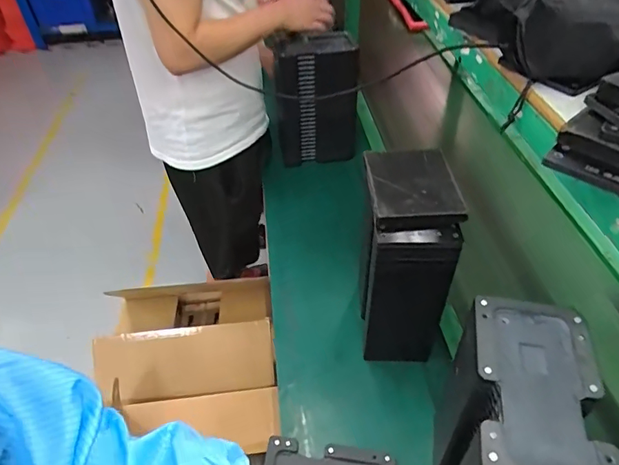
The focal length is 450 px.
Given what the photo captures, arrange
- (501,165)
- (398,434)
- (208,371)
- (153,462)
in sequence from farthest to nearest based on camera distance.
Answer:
1. (501,165)
2. (208,371)
3. (398,434)
4. (153,462)

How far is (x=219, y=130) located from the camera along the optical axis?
106.8cm

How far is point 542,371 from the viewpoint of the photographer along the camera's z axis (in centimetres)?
44.9

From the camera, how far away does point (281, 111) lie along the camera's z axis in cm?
111.4

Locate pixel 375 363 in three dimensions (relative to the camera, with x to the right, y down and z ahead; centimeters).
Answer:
(11.7, 23.2, 79.9)

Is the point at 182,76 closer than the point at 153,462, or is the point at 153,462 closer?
the point at 153,462

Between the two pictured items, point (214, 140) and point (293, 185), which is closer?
point (214, 140)

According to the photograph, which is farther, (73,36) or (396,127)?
(73,36)

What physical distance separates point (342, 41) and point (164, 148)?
522 mm

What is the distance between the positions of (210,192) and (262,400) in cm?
52.8

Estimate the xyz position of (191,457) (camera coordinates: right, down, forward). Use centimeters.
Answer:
(-8.7, 16.6, 33.3)

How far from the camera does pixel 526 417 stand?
1.357 feet

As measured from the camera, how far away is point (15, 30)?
91.06 inches

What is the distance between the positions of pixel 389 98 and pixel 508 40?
3.380ft

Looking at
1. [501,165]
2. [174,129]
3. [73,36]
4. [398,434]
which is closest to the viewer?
[398,434]

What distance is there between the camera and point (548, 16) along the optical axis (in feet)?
1.611

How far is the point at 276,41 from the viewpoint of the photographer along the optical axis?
109.4cm

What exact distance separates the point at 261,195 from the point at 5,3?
194.5cm

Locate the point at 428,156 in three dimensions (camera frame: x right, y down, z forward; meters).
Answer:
(0.184, -0.118, 0.697)

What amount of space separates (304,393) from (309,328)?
128mm

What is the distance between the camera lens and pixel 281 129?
118.8 centimetres

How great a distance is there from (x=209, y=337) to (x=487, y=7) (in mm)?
922

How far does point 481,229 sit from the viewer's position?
137.0cm
